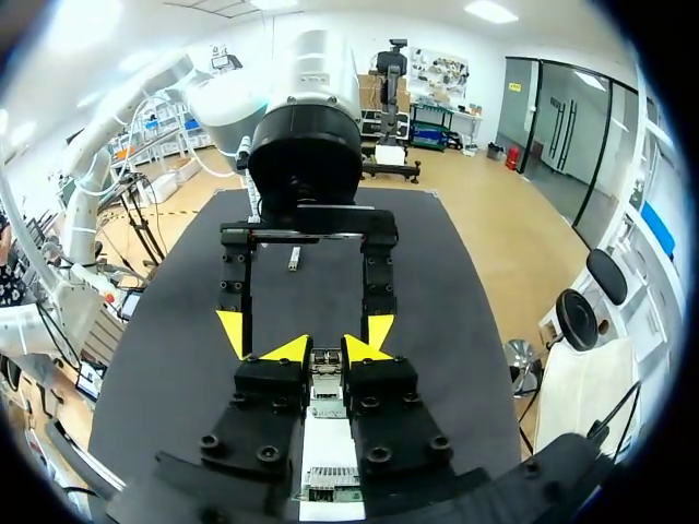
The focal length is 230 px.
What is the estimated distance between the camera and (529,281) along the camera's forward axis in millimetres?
1270

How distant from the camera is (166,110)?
2953mm

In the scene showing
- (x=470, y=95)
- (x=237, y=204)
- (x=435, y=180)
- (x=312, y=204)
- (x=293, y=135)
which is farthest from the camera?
(x=470, y=95)

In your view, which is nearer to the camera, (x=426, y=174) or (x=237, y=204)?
(x=237, y=204)

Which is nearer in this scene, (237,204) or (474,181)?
(237,204)

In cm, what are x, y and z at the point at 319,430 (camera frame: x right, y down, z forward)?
(-1.8, 20.6, 21.1)

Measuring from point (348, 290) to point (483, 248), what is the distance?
5.301ft

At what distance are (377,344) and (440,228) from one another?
426mm

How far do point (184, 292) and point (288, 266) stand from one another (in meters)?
0.21

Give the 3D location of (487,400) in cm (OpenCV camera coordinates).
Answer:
(21.1, 20.1, 21.9)

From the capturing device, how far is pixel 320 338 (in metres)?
0.31

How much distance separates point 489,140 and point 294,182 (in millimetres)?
4829

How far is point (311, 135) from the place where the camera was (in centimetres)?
10.3

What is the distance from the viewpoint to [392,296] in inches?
6.18

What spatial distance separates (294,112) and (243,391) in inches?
5.25

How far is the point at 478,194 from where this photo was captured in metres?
2.15

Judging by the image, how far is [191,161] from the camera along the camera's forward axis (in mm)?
2732

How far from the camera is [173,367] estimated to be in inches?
10.22

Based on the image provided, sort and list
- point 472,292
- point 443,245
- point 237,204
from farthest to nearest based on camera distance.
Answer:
point 237,204, point 443,245, point 472,292

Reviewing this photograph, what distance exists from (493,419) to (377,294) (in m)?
0.27

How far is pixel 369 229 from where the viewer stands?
166 millimetres

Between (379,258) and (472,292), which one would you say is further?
(472,292)

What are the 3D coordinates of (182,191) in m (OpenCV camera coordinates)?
(-1.953, -0.814, 2.412)
